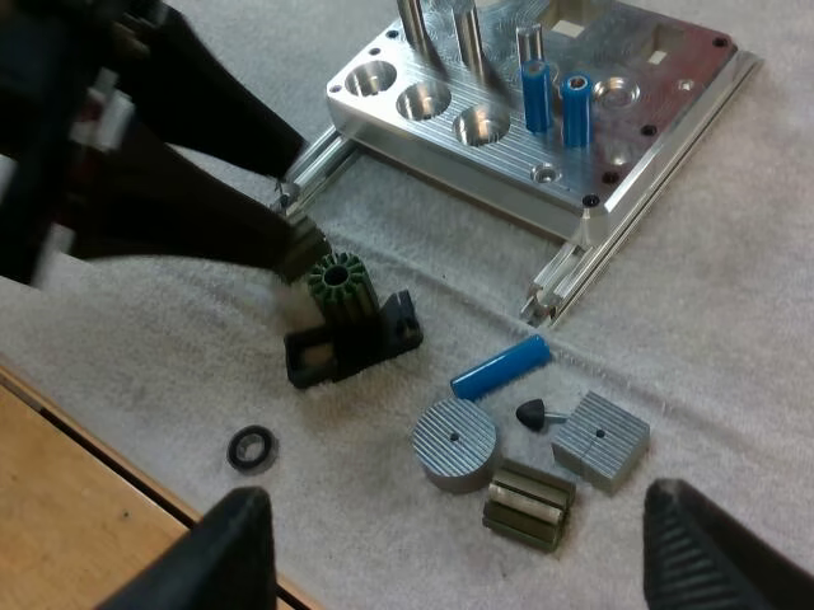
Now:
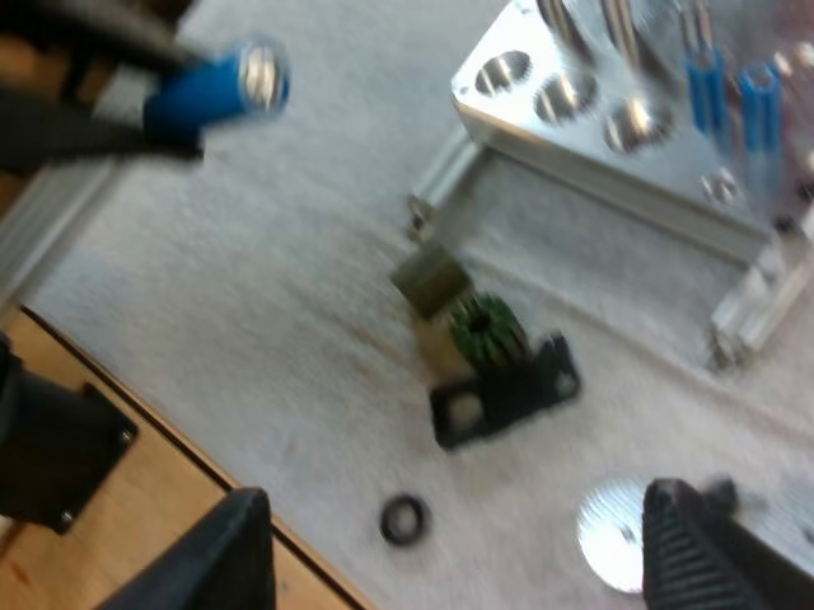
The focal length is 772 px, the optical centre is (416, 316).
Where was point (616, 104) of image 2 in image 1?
[464, 107]
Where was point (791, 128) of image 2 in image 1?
[598, 129]
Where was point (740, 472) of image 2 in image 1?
[549, 397]
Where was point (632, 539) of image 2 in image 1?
[457, 440]
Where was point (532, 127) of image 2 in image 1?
[393, 121]
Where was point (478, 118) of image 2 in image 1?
[347, 113]
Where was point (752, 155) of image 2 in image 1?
[569, 151]
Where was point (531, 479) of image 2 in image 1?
[373, 412]
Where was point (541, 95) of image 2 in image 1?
[402, 97]
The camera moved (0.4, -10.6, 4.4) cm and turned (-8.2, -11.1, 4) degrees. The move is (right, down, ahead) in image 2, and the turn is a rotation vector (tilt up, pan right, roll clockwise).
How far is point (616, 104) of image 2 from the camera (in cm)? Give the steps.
In image 1: (464, 107)
Lens distortion: small
Corrected for the turn = (464, 107) rotated by (8.2, 11.1, -4) degrees = (604, -35)
Shift in y = -35 - 104 = -139 px
Pixels from centre = -35 - 316 = -351 px
Depth = (focal length * move down - pixels from centre * move ahead) / shift = (772 * (-10.6) - (-351) * 4.4) / (-139) = (-8183.2 - (-1544.4)) / (-139) = -6638.8 / (-139) = 47.8 cm
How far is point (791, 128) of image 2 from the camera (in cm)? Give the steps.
In image 1: (598, 129)
Lens distortion: small
Corrected for the turn = (598, 129) rotated by (8.2, 11.1, -4) degrees = (760, -31)
Shift in y = -31 - 128 = -159 px
Pixels from centre = -31 - 316 = -347 px
Depth = (focal length * move down - pixels from centre * move ahead) / shift = (772 * (-10.6) - (-347) * 4.4) / (-159) = (-8183.2 - (-1526.8)) / (-159) = -6656.4 / (-159) = 41.9 cm
